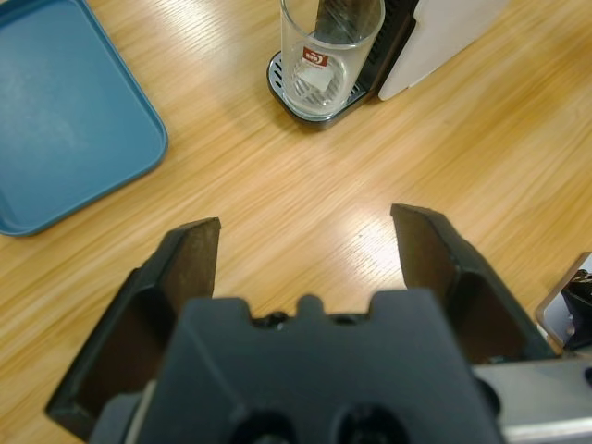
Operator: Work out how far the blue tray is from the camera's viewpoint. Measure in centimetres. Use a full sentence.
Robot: The depth of the blue tray is 25.4cm.
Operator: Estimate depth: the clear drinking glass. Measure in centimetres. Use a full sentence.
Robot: Measured from the camera, the clear drinking glass is 17.7cm away.
